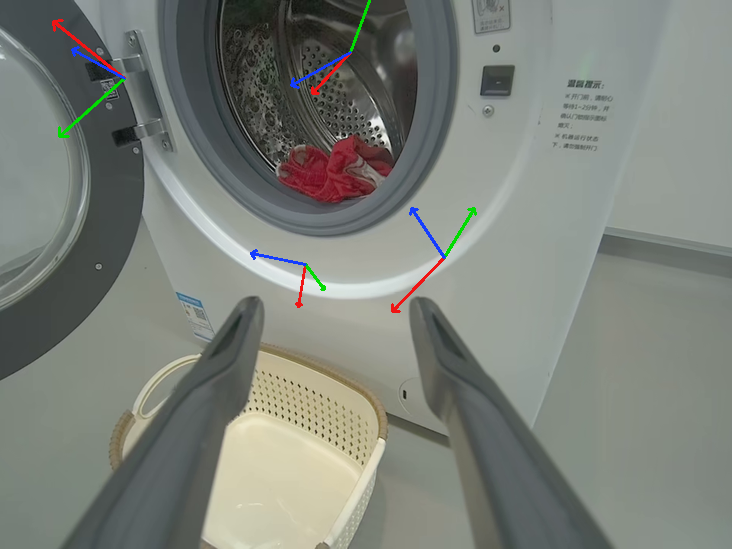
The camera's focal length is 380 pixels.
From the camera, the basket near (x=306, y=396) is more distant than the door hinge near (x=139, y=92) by 4.0 in.
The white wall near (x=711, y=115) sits 26.4 in from the camera.
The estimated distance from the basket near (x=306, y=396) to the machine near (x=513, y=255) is 12.5 in.
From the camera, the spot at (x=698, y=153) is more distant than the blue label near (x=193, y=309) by 4.1 in.
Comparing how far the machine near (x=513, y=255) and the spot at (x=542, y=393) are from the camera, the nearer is the machine near (x=513, y=255).
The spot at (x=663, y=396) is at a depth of 23.5 in.
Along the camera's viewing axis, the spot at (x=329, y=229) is 16.2 in out.
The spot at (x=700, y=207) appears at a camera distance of 30.1 in.
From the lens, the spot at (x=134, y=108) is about 15.7 in away.
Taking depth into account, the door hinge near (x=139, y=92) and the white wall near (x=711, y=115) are 34.6 in apart.
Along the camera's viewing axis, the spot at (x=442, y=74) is 11.3 in out.
